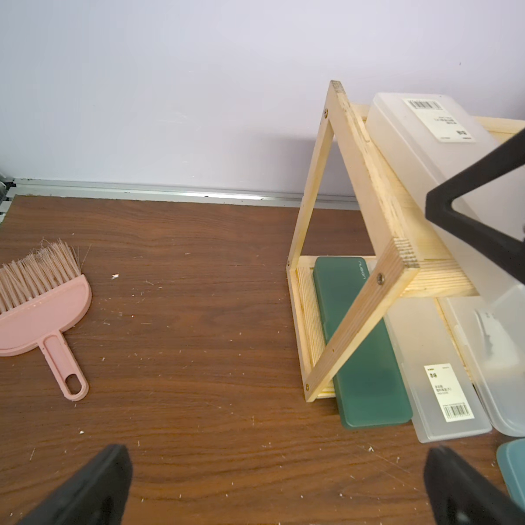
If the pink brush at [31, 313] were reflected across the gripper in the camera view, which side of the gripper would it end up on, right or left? right
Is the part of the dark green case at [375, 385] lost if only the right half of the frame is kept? no
